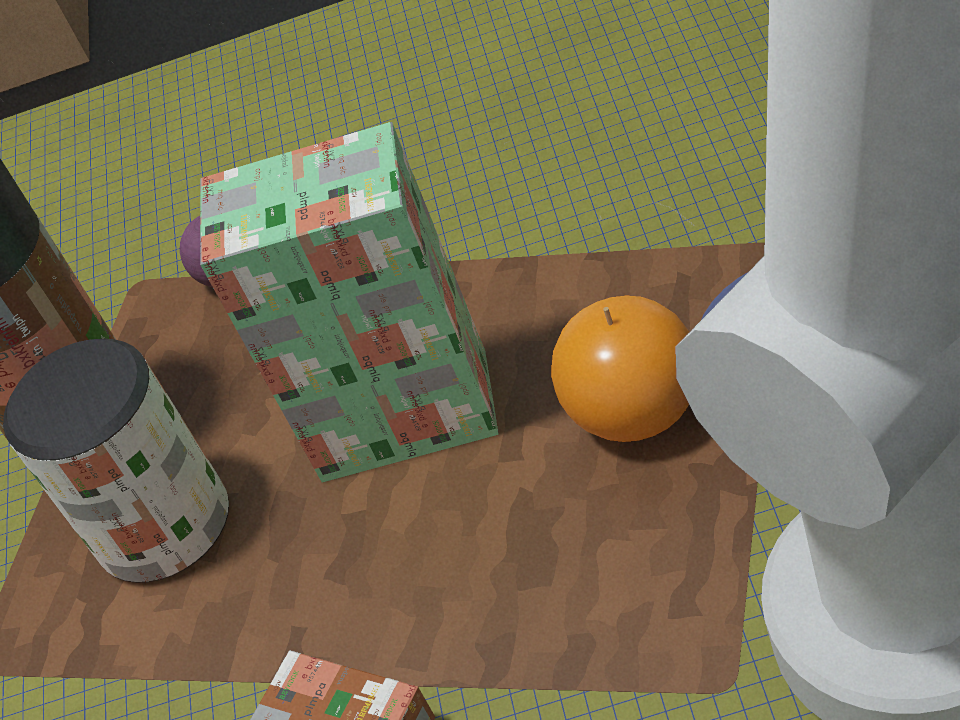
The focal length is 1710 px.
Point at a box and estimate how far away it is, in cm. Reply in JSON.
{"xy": [347, 302], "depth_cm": 78.6}
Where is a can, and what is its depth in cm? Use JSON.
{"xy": [117, 459], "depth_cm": 79.5}
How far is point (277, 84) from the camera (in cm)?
111.7
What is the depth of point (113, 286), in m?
1.03
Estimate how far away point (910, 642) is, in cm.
67.6
